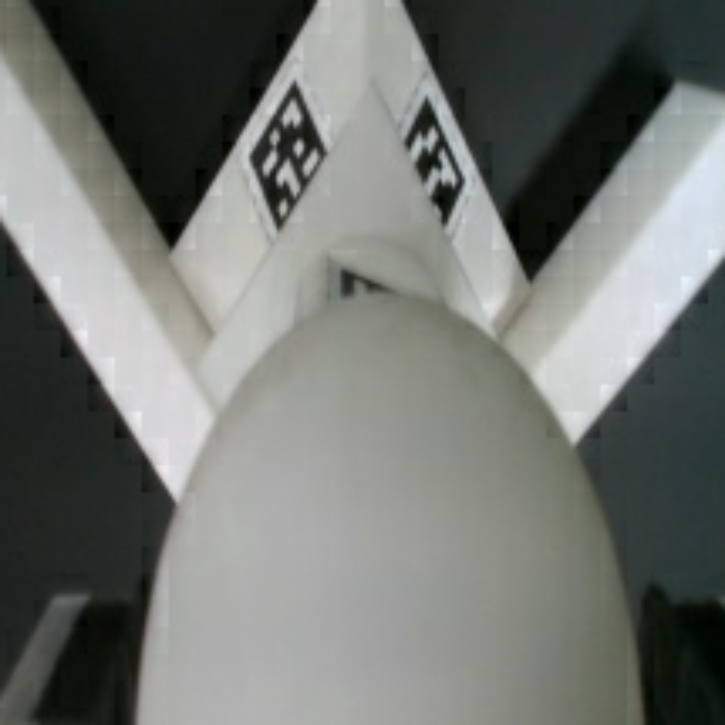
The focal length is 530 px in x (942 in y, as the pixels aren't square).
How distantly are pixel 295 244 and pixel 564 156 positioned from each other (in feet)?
0.347

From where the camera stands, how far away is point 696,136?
0.504 ft

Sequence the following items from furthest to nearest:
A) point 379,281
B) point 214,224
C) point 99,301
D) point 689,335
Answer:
point 689,335, point 214,224, point 99,301, point 379,281

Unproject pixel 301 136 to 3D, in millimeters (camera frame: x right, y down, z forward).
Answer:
(-18, -38, 160)

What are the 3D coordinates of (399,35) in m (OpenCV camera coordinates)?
(0.011, -0.056, 0.161)

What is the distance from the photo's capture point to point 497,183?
7.12 inches

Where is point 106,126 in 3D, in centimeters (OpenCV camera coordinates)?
(-8.2, -4.3, 17.1)

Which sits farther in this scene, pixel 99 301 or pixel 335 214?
pixel 99 301

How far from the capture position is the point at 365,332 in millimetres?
62

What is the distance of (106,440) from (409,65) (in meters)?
0.129

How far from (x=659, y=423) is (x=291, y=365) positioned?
184 millimetres

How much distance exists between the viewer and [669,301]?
158 millimetres

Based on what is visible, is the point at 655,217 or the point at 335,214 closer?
the point at 335,214

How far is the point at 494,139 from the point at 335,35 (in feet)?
0.187

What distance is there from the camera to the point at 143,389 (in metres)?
0.154

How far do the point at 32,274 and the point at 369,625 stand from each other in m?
0.173

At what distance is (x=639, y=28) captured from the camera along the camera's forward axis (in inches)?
6.82

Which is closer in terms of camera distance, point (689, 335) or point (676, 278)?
point (676, 278)

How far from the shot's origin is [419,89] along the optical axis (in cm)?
16.3

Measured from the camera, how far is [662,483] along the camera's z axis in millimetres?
207

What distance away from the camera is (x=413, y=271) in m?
0.119

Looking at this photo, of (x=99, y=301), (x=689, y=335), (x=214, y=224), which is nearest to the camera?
(x=99, y=301)

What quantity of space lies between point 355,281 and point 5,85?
0.344 feet
